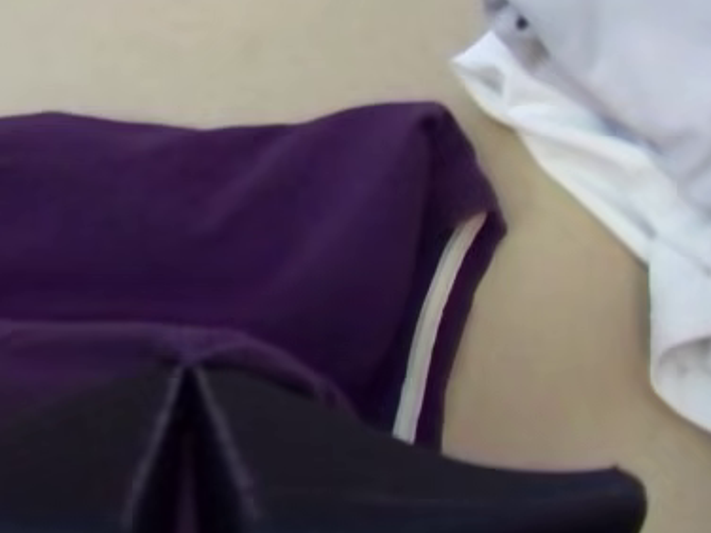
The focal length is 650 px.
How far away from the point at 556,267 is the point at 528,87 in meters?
0.07

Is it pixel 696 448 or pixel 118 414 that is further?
pixel 696 448

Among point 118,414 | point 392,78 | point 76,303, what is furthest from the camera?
point 392,78

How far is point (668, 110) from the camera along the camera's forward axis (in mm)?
213

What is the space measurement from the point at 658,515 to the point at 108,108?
0.30 metres

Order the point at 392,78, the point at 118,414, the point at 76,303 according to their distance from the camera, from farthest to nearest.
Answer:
the point at 392,78
the point at 76,303
the point at 118,414

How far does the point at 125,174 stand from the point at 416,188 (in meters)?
0.12

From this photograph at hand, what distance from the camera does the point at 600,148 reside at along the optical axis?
244 mm

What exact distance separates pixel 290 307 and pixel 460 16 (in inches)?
6.94

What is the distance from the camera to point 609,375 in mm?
243

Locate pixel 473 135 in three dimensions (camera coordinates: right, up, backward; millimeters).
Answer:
(53, 56, -280)

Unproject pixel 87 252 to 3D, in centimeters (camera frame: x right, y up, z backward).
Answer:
(-10.3, 0.5, -23.6)

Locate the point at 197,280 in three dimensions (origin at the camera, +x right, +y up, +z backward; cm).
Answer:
(-5.6, -0.5, -22.7)

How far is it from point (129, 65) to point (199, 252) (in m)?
0.13

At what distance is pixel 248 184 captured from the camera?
0.23 m

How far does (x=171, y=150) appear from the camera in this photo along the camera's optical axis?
250 mm

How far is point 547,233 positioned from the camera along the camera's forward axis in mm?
263

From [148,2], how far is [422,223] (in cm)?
19.6

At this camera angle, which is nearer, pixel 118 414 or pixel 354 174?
pixel 118 414

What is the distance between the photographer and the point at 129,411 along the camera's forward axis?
69 millimetres

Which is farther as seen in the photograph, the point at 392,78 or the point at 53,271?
the point at 392,78

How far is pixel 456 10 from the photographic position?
306 millimetres

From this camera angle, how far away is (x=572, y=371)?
0.24 m
